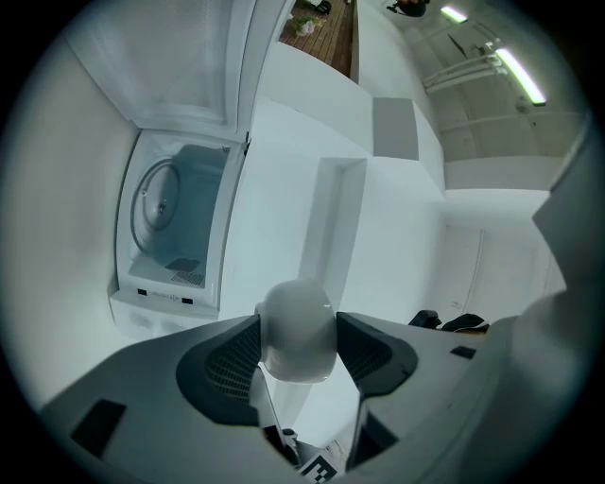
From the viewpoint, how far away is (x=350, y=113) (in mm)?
446

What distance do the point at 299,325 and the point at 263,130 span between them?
2.072 ft

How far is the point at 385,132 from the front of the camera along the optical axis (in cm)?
49.2

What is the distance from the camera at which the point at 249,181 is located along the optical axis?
0.503 m

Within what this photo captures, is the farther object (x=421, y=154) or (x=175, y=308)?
(x=421, y=154)

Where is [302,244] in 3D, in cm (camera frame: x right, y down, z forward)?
(0.5, 1.2, 63.9)

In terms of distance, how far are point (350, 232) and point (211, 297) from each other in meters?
0.544

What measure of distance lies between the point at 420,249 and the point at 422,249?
1.67 inches

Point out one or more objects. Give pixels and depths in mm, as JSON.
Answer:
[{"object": "bowl", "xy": [297, 307], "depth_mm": 85}]

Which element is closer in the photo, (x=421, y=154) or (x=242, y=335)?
(x=242, y=335)

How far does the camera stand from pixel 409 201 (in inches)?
29.03

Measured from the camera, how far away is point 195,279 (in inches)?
10.33

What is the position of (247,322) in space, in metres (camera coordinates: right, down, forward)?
(-0.032, 0.048, 0.074)

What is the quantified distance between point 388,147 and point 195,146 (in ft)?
2.264

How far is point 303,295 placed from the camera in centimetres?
9.0

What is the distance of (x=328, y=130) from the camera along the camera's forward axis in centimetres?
42.7

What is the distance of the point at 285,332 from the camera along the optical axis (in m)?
0.080

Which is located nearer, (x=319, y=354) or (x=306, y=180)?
(x=319, y=354)
